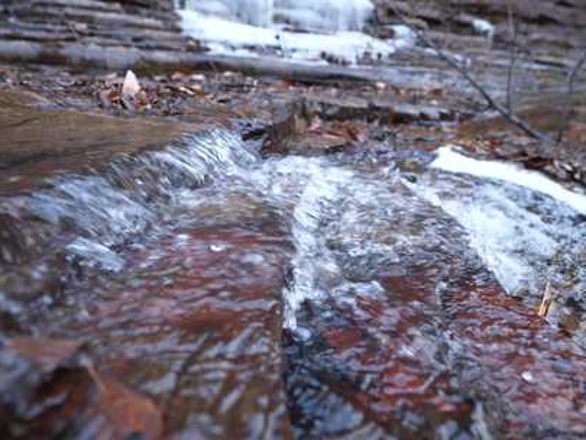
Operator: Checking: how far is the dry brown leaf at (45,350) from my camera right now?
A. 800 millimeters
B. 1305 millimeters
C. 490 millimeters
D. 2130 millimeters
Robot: C
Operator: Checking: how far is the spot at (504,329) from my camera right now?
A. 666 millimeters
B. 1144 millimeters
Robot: A
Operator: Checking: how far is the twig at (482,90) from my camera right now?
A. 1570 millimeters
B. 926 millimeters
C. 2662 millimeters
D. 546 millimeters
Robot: A
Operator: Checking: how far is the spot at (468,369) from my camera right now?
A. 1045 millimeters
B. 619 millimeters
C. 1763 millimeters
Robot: B
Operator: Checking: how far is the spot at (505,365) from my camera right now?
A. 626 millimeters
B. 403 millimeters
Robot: A
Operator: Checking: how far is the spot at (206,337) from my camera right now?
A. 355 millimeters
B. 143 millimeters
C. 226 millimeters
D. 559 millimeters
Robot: D
